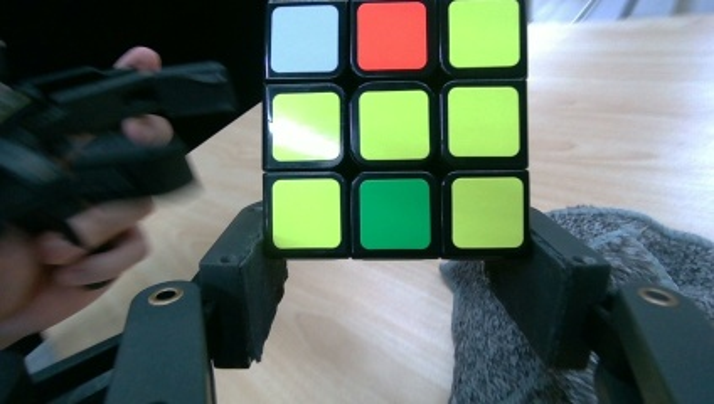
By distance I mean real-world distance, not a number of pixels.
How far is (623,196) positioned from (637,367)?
225mm

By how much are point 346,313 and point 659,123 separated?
0.894ft

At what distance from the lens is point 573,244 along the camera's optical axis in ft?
0.245

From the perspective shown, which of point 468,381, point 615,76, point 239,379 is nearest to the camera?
point 468,381

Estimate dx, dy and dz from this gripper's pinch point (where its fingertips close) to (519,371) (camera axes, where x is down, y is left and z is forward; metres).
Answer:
(0.066, -0.061, 0.043)

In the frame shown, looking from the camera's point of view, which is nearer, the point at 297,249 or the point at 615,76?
the point at 297,249

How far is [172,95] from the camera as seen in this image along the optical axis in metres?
0.197

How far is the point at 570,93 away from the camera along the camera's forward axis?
1.105 ft

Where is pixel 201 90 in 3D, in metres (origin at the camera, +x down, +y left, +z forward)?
(-0.061, 0.085, 0.199)

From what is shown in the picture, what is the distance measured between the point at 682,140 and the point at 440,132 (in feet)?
0.915

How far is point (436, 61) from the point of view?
76 mm

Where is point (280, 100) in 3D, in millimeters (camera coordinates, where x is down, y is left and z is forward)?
(-22, 16, 78)

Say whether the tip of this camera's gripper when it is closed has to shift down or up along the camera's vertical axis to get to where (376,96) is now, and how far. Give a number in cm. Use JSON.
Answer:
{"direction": "up", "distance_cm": 2.9}

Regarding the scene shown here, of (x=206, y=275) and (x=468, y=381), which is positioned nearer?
(x=206, y=275)

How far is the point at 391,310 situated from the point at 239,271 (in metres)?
0.168

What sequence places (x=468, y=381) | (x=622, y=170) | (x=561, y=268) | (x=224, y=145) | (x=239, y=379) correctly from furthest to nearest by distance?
(x=224, y=145) → (x=622, y=170) → (x=239, y=379) → (x=468, y=381) → (x=561, y=268)

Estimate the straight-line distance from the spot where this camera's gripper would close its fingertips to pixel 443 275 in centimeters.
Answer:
13.2

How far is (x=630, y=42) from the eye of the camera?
37.1 cm

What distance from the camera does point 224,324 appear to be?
73 mm

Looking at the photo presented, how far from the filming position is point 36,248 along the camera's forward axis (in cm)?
16.6

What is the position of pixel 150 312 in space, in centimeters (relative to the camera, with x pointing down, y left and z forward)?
(1.9, 3.5, 6.2)

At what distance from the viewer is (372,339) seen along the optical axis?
0.212 metres

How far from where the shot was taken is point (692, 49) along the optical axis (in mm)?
331

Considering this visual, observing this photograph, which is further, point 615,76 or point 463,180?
point 615,76

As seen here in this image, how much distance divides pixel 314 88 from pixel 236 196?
0.316m

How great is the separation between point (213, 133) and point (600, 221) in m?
0.517

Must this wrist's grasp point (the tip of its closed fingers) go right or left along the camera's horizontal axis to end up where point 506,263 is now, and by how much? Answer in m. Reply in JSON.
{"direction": "right", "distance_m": 0.029}
